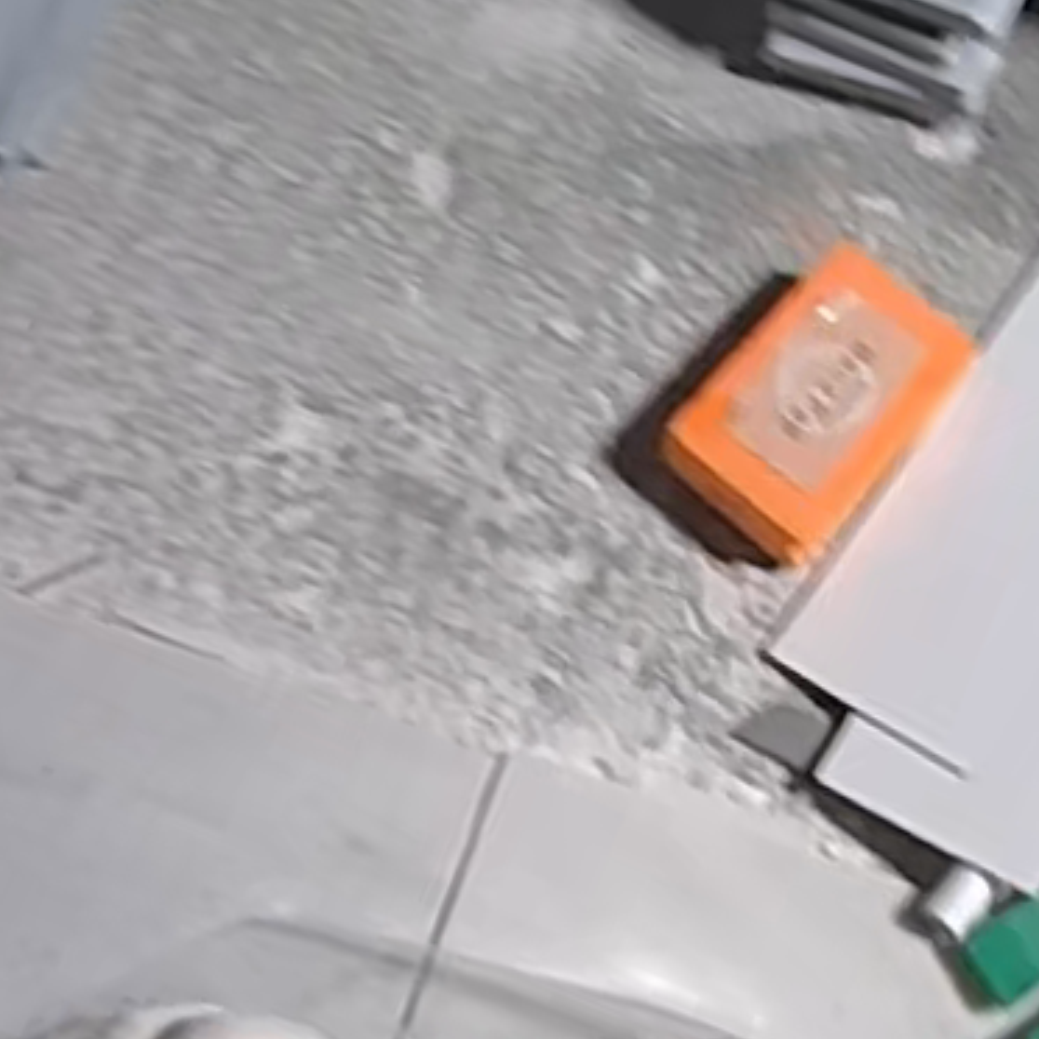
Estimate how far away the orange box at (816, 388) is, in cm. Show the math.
Endpoints: (918, 293), (717, 520)
True size ≈ 10.0 cm
Size in the image = √((918 − 717)² + (520 − 293)²) = 303 px
Focal length ≈ 1710 px
Distance from the camera = focal length × true size ÷ size in the image = 1710 × 10.0 ÷ 303 = 56.4 cm
